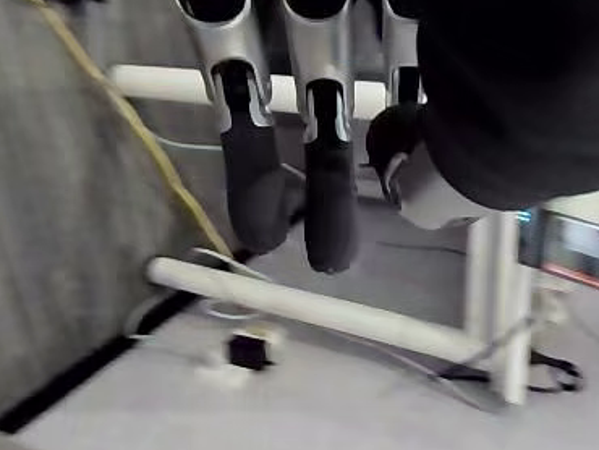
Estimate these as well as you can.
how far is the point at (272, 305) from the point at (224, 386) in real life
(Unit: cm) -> about 14.7 cm
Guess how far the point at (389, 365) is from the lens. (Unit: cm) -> about 80.9 cm
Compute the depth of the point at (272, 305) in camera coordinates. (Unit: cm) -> about 88.7 cm
